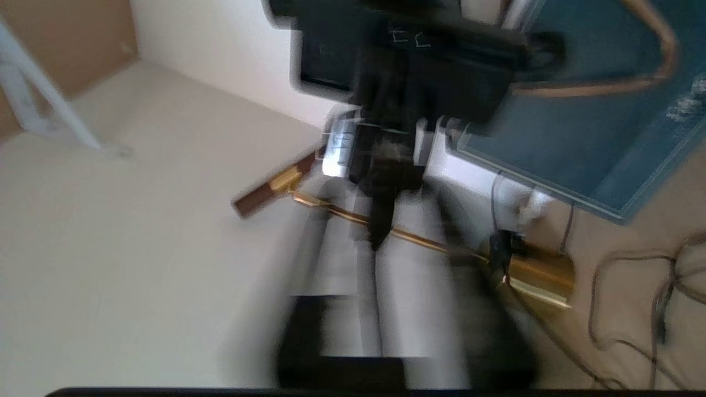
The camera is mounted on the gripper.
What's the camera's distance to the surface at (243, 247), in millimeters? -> Close to 575 mm.
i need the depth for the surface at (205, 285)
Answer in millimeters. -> About 521 mm from the camera.
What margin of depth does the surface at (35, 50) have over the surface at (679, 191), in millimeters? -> It's 146 mm farther away.
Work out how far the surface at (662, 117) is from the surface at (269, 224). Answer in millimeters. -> About 558 mm apart.
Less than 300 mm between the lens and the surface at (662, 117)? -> No.
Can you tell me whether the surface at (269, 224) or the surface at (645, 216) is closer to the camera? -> The closer one is the surface at (645, 216).
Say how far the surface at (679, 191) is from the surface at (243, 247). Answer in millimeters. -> Roughly 588 mm.
